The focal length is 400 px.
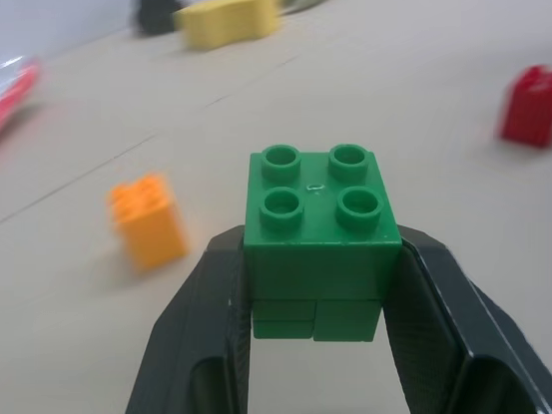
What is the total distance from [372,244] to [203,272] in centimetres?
3.2

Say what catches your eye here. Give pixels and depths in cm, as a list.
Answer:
- green brick (320,236): 7.5 cm

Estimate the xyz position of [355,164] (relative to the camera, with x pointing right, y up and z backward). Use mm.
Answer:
(17, 9, -83)

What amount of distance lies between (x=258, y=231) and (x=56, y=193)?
26.1cm

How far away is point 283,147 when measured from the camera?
0.290ft

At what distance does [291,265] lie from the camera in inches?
3.07

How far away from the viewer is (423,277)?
0.068 meters

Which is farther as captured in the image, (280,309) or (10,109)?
(10,109)

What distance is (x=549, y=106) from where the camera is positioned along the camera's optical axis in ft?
0.770

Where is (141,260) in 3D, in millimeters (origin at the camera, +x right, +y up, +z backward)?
(-70, -28, -202)

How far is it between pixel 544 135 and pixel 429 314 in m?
0.238

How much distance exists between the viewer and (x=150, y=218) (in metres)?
0.191

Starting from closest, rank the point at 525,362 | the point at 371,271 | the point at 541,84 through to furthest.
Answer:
the point at 525,362 → the point at 371,271 → the point at 541,84

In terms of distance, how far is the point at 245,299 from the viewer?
7.4cm

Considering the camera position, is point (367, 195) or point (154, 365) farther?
point (367, 195)

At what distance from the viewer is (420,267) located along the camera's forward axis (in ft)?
0.227

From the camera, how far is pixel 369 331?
0.306 ft
